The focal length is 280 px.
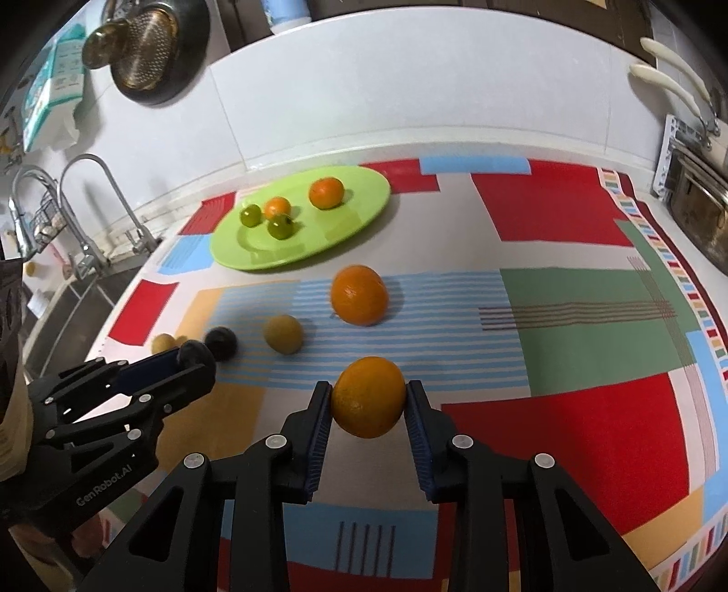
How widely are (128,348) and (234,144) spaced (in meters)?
0.34

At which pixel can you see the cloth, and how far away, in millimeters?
(569, 319), 167 millimeters

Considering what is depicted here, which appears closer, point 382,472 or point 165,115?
point 382,472

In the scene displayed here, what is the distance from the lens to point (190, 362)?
142 millimetres

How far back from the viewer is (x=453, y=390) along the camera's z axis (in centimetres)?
15.5

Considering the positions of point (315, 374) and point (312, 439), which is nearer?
point (312, 439)

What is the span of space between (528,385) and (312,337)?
0.488 ft

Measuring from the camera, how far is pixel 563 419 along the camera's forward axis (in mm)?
126

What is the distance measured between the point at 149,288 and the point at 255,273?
17.9cm

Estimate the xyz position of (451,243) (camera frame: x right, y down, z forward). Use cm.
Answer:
(7.5, -6.2, 24.0)

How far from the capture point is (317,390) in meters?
0.11

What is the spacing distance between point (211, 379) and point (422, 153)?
0.36 m

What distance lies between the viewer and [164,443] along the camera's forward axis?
0.508 ft

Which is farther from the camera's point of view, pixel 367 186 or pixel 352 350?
pixel 367 186

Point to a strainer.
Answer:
(145, 49)

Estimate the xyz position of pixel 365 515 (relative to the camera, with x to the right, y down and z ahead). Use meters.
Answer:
(-0.002, 0.104, 0.117)

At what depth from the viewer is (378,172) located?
0.35 m

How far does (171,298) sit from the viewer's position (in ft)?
0.89

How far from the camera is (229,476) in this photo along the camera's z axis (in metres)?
0.06
